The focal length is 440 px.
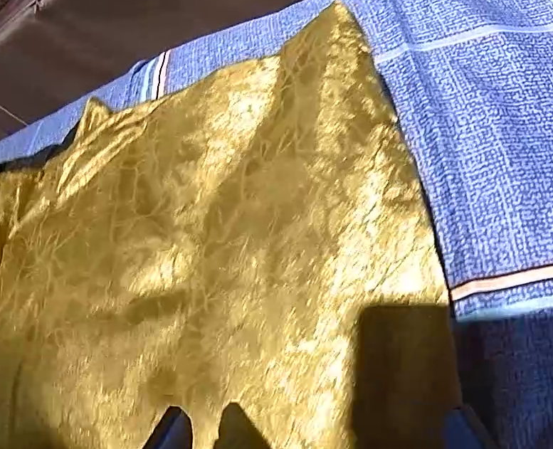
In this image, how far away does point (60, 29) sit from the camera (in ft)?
3.13

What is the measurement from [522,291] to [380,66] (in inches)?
6.10

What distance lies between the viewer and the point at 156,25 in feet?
3.51

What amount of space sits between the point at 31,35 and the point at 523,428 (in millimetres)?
1224

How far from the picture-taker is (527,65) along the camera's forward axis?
0.21 meters

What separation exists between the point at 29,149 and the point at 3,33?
2.700ft

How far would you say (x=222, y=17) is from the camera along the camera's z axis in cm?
112.9

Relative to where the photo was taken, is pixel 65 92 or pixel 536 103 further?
pixel 65 92

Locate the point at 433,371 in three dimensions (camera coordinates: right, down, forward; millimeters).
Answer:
(55, 50, 141)

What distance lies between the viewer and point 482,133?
0.21 meters

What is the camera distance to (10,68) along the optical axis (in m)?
0.95

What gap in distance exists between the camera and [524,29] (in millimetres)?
217

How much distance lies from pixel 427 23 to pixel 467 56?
3.7 cm

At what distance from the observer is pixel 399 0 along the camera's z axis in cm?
26.3

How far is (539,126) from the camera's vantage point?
0.645 ft

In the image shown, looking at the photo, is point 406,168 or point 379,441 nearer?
point 379,441

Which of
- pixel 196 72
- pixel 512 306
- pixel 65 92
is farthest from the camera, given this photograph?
pixel 65 92

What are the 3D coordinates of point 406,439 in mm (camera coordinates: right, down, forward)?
(44, 72, 131)

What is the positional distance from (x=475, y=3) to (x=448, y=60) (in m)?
0.05

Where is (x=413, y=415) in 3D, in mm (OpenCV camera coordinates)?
(47, 64, 134)

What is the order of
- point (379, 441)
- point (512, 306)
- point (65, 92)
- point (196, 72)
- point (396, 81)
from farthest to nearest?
point (65, 92), point (196, 72), point (396, 81), point (512, 306), point (379, 441)
